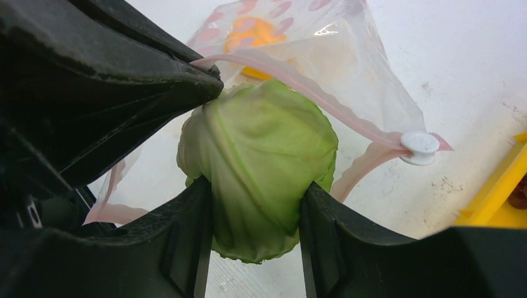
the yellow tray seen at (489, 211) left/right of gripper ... right
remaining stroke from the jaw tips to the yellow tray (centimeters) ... 4.3
